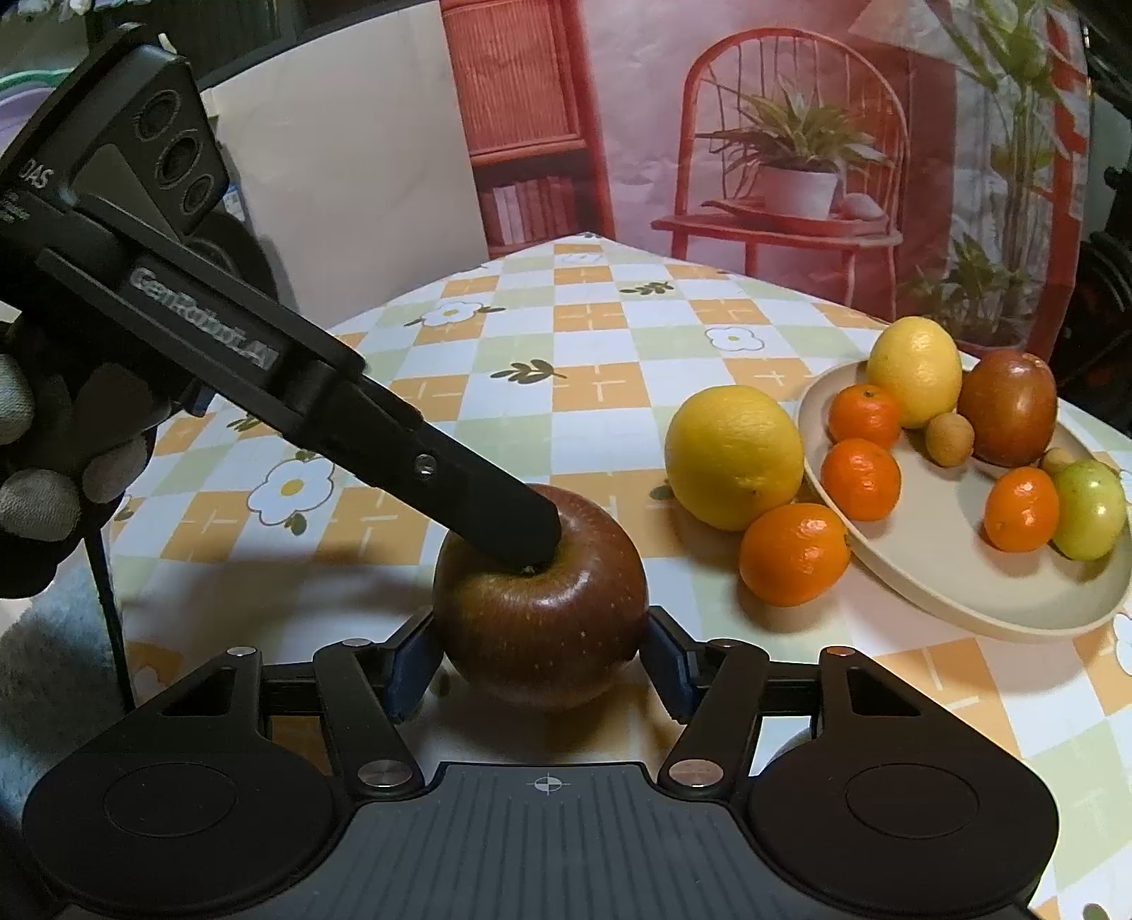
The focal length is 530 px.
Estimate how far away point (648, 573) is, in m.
0.202
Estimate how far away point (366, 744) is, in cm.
6.3
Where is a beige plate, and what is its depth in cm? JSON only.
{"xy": [929, 554], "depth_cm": 17.8}
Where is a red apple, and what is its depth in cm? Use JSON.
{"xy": [544, 640], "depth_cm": 11.6}
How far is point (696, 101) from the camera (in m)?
0.617
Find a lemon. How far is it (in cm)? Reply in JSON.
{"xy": [733, 445], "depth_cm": 18.0}
